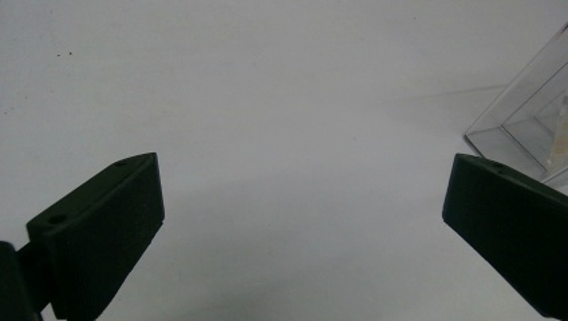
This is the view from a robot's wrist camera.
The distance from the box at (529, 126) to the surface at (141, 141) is 30.3 centimeters.
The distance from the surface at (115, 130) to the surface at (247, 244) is 11.3 centimeters.
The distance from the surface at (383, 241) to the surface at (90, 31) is 27.8 centimeters.
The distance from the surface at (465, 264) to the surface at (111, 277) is 17.7 centimeters.
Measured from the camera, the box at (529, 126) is 24.2 centimeters away.
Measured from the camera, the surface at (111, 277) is 6.6 centimeters away.
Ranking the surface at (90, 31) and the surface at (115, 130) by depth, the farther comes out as the surface at (90, 31).
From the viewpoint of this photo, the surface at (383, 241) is 16.6 centimeters away.
